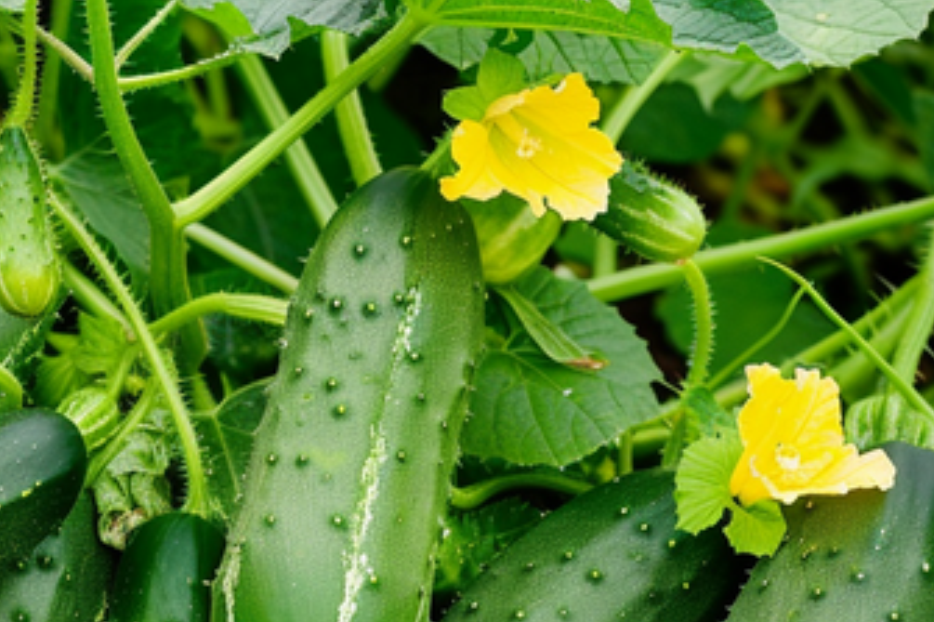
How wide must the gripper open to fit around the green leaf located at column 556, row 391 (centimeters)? Roughly 5.2 cm
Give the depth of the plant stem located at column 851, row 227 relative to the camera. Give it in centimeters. Roughly 68.1 cm
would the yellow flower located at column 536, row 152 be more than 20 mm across Yep
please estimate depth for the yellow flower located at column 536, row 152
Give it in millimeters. Roughly 599 mm
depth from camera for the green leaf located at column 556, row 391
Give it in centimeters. Roughly 64.4 cm
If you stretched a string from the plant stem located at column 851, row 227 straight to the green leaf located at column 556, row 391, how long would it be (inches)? Roughly 4.1 in
